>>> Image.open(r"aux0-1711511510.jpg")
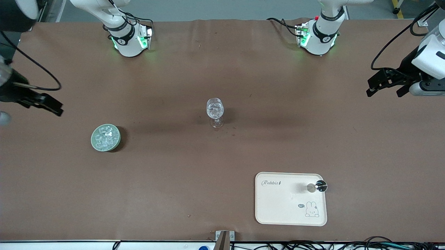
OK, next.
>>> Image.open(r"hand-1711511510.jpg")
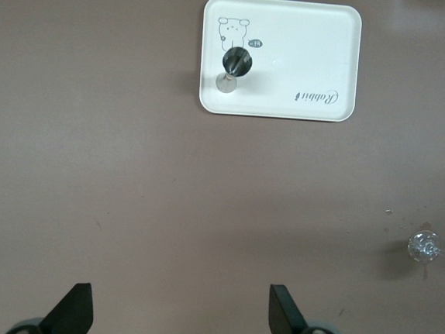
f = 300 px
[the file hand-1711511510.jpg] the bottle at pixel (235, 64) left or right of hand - right
